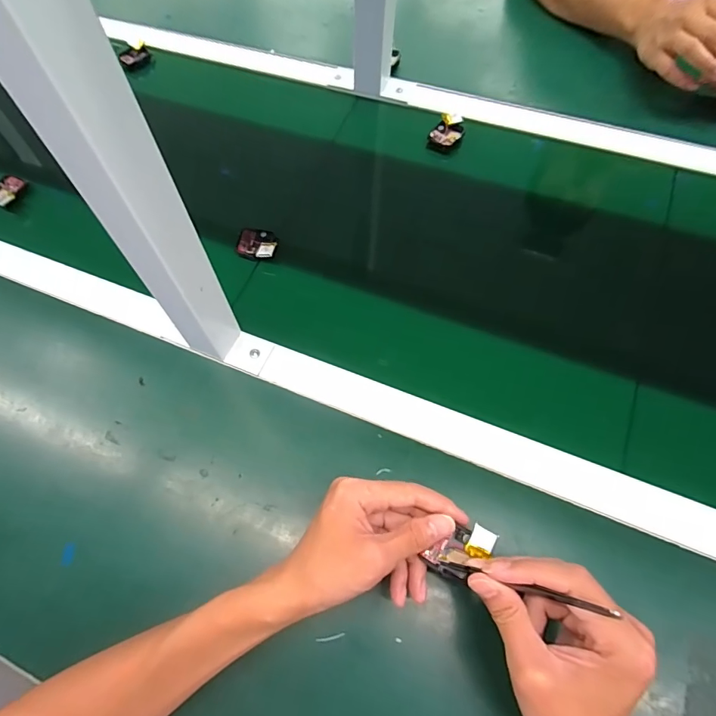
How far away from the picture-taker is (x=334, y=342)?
0.52 m

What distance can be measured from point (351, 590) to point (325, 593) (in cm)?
1.7

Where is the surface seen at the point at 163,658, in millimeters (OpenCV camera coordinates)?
(-129, 201, 259)

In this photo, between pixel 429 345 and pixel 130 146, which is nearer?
pixel 130 146

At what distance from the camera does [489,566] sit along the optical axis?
10.86 inches

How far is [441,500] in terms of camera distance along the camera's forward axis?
31.1cm

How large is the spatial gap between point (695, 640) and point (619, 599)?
5.4cm

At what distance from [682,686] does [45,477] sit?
54.2 centimetres

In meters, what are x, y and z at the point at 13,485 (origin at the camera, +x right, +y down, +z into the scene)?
(-0.316, 0.118, 0.357)

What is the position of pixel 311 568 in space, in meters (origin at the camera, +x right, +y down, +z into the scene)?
(-0.032, 0.145, 0.279)

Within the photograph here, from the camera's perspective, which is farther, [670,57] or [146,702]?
[670,57]

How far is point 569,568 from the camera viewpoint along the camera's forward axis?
0.26m

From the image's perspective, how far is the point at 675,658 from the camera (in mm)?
320

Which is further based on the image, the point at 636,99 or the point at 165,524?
the point at 636,99

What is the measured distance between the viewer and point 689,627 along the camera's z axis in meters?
0.33

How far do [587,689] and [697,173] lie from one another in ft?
1.86

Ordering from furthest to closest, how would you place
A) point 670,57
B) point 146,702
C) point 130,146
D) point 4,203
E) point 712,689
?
point 670,57
point 4,203
point 712,689
point 146,702
point 130,146

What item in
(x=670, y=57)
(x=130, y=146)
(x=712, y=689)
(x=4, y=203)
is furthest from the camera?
(x=670, y=57)

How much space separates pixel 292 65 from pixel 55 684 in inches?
30.10

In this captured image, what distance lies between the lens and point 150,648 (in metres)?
0.26

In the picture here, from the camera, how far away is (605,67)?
2.124 ft

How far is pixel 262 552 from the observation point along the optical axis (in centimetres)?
34.4

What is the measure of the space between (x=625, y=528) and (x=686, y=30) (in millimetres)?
564
